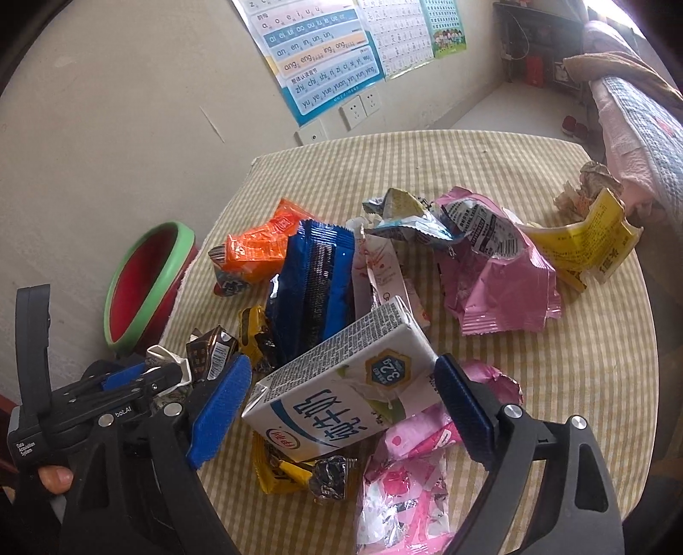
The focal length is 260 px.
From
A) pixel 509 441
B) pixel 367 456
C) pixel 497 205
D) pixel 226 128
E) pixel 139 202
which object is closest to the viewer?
pixel 509 441

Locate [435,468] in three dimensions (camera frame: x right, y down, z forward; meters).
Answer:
(0.057, 0.109, 0.124)

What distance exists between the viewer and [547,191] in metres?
0.20

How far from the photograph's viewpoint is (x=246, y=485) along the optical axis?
15.9 cm

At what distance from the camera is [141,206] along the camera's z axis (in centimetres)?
42.7

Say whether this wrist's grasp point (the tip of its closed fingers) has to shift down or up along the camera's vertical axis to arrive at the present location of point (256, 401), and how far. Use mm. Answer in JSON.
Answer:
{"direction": "down", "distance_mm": 29}

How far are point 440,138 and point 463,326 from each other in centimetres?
28.7

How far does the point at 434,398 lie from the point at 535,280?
0.285 feet

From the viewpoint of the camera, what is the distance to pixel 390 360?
115 millimetres

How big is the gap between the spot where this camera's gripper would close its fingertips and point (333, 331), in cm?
3.3

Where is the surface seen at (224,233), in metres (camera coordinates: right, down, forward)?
(-0.165, -0.077, 0.339)

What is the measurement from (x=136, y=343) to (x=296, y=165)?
1.139 ft

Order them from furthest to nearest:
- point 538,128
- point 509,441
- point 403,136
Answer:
point 538,128
point 403,136
point 509,441

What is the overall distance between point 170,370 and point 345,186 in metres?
0.26

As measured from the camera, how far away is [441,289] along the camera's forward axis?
19.6 centimetres

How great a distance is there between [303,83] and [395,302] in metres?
0.69

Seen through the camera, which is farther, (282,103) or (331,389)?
(282,103)

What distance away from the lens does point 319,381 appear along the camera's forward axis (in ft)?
0.40

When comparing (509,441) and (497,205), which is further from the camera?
(497,205)

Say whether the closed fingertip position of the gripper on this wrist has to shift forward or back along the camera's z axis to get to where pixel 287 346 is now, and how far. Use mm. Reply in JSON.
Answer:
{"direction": "forward", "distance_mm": 36}

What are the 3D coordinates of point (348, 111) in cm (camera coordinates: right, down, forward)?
(2.2, -54.0, 67.4)

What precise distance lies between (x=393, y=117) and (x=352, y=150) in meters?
0.66

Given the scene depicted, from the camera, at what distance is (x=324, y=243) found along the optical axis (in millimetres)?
153

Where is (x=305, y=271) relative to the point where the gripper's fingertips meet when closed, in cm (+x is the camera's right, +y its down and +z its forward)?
(-2.2, -4.6, 2.1)

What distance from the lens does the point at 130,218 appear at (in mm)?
419

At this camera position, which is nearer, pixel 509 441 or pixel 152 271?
pixel 509 441

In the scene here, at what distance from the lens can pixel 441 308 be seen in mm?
188
